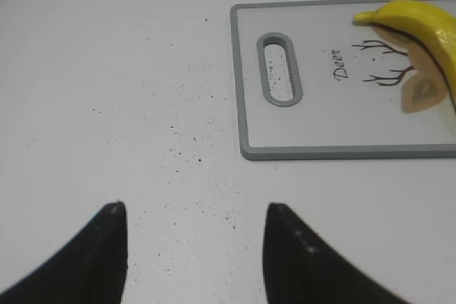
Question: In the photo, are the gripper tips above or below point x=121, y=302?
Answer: above

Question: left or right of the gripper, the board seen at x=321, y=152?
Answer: right

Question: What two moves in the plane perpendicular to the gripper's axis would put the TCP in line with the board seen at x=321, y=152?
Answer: right by 0.118m, then down by 0.086m

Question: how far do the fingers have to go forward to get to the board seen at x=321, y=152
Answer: 0.250m

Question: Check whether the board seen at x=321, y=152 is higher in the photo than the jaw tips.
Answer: yes

